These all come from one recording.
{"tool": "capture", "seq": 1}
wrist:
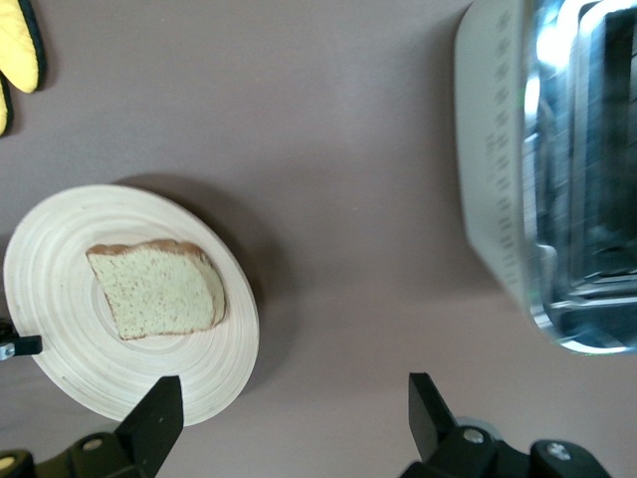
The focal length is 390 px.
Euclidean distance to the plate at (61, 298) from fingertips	41.5 centimeters
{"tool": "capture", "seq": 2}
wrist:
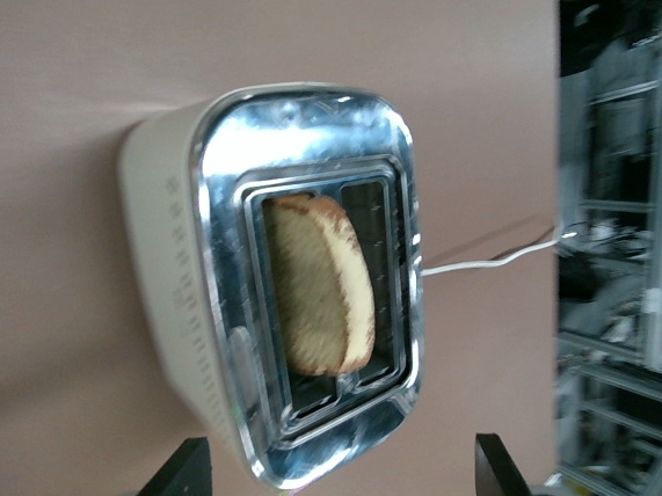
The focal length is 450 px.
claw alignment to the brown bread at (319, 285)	1.8 centimeters left / 4.7 centimeters up
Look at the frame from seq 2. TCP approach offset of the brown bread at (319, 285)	8.5 centimeters
